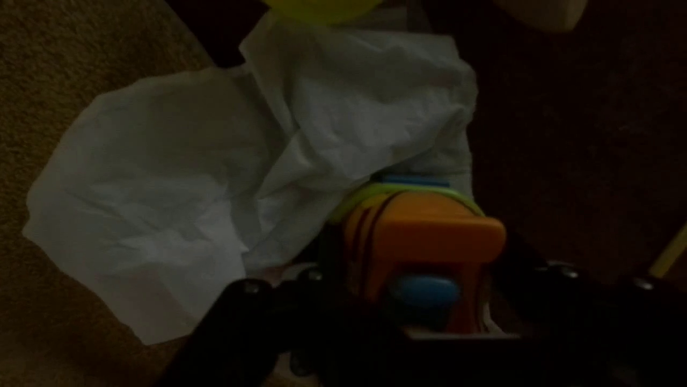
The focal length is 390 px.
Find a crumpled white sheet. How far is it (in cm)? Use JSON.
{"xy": [177, 177], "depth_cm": 14.5}
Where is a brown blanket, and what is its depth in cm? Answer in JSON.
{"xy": [65, 64], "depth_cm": 15.0}
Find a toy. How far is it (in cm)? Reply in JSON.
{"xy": [435, 239], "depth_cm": 13.3}
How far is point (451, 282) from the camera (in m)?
0.135
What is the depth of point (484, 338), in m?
0.097
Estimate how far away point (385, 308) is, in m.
0.140
